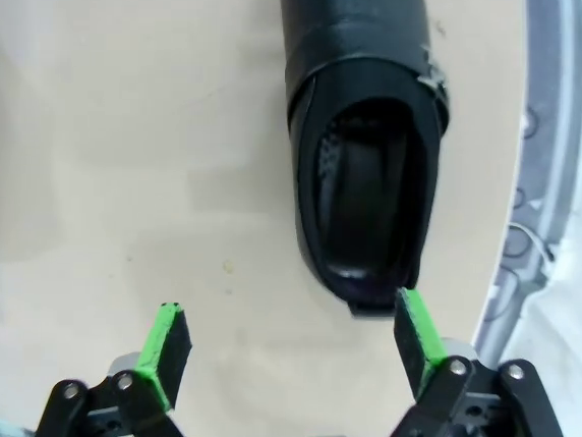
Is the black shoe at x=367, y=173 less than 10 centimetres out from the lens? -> No.
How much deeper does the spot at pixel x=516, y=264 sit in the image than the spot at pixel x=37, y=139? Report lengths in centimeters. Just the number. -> 111.8
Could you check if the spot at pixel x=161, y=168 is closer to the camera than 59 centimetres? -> Yes.
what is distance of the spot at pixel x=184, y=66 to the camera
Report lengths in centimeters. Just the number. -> 21.5
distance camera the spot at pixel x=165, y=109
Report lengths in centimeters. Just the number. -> 22.6
